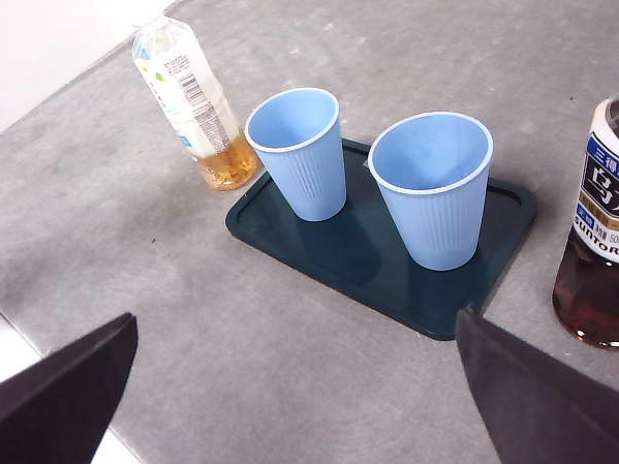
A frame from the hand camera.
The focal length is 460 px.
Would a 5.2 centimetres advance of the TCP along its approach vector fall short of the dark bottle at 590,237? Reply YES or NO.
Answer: YES
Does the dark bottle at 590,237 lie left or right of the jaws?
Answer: Right
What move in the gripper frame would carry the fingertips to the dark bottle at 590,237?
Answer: Right 15.6 centimetres, then down 3.0 centimetres, then forward 12.4 centimetres
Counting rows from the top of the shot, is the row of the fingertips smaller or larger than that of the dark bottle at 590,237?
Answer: Larger
